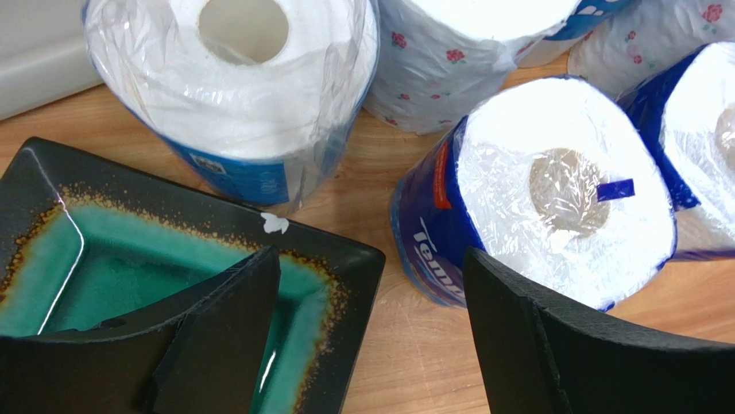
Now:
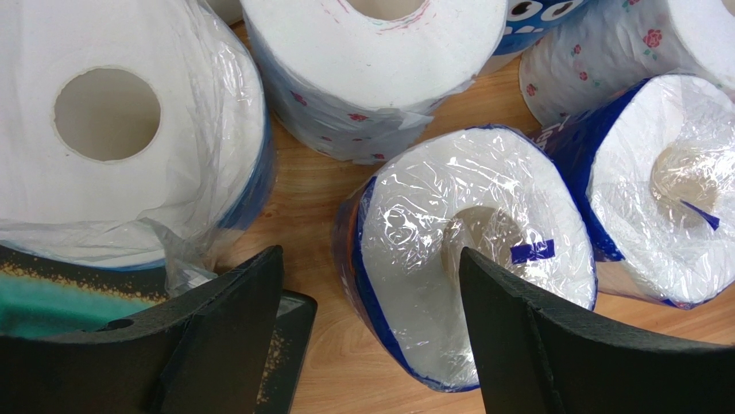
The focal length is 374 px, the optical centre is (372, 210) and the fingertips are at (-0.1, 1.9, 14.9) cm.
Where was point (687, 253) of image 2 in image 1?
out of view
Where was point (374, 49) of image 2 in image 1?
out of view
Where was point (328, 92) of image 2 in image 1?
[438, 20]
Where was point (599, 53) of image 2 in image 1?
[655, 35]
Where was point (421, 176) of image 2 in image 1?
[510, 116]
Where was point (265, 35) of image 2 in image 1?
out of view
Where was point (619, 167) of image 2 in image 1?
[689, 118]
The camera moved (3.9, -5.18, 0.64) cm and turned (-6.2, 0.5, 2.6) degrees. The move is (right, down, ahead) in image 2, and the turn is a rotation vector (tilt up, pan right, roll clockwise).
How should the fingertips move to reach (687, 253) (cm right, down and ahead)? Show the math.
Same point in image 1: out of view, so can't triangulate
Estimated depth ≈ 17.3 cm
Right of the camera ≈ 14.8 cm
Down from the camera ≈ 2.0 cm
From the fingertips = (right, down, depth) - fingertips = (14.8, 2.0, 17.3) - (-0.1, 1.9, 14.9) = (14.9, 0.1, 2.4) cm
If I closed now, would that point be between the fingertips? no
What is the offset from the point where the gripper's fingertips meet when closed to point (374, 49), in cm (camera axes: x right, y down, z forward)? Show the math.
Same point in image 1: out of view, so can't triangulate
Estimated depth ≈ 14.2 cm
Right of the camera = (x - centre x) · depth / focal length = (374 - 372) · 14.2 / 374 = 0.1 cm
Down from the camera = (y - centre y) · depth / focal length = (49 - 210) · 14.2 / 374 = -6.1 cm
From the fingertips = (right, down, depth) - fingertips = (0.1, -6.1, 14.2) - (-0.1, 1.9, 14.9) = (0.2, -8.0, -0.7) cm
If I closed now, would that point be between the fingertips? no
